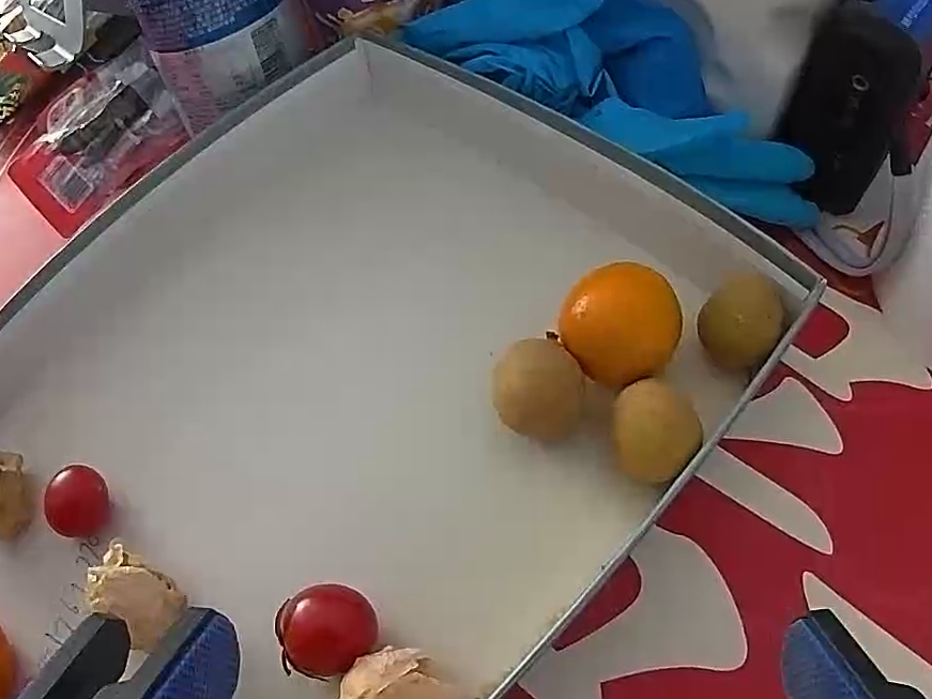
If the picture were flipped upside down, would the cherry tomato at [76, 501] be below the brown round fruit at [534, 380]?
no
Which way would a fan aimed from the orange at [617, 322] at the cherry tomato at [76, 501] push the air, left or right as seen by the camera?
left
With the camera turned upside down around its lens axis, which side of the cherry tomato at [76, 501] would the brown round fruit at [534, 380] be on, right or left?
left
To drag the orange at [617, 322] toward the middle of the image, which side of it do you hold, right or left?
left
